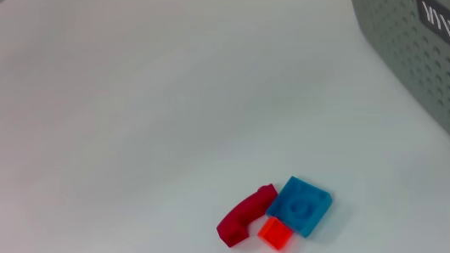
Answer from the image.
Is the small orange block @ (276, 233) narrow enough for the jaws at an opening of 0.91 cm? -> no
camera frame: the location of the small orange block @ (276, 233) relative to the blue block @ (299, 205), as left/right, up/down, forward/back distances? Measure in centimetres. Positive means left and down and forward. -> 1.5, 1.7, -0.6
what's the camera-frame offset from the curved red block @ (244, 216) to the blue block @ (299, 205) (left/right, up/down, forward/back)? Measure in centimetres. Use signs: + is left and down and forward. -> -3.6, -0.7, -0.9
